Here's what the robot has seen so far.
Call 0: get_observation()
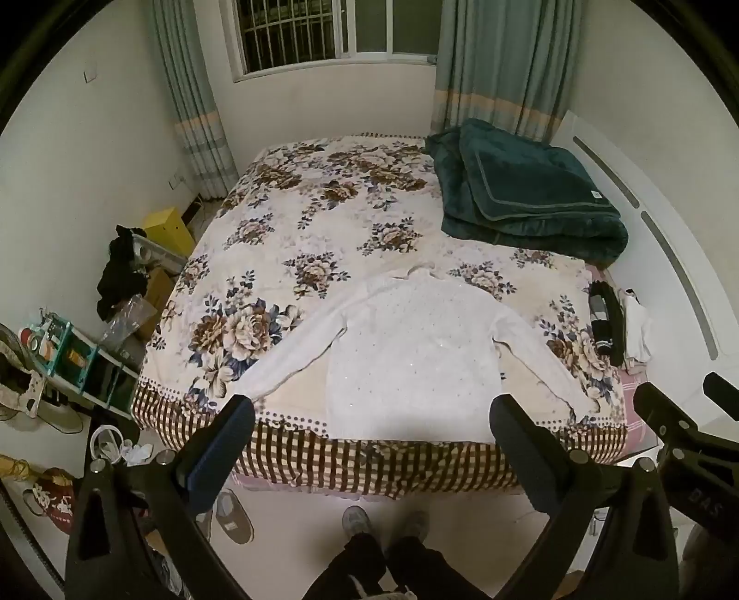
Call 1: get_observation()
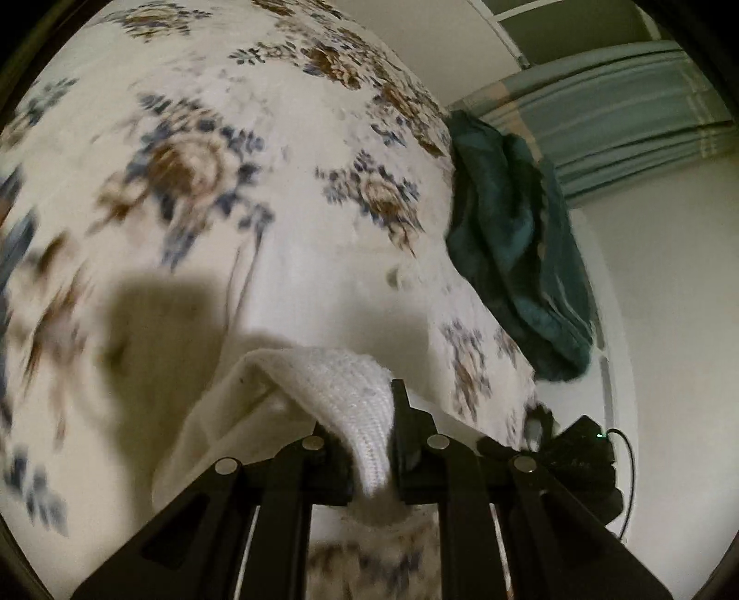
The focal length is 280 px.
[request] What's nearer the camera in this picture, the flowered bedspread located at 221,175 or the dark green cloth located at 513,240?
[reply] the flowered bedspread
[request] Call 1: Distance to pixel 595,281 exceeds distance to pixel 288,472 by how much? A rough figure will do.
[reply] 996mm
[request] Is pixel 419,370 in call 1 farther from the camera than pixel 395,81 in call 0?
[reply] no
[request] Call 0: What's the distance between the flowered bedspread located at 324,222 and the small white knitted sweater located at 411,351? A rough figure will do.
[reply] 620mm
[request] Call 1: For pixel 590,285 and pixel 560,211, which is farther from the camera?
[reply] pixel 590,285
